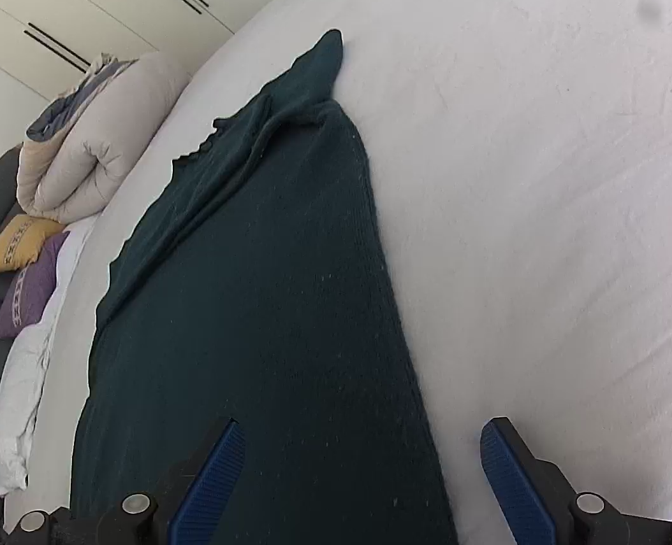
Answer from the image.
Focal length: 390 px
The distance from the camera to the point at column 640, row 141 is 4.9 inches.
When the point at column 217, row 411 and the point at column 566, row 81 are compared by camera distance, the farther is the point at column 217, row 411.
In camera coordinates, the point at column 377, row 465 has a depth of 5.5 inches.
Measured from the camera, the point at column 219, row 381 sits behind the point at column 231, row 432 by 5.2 inches.
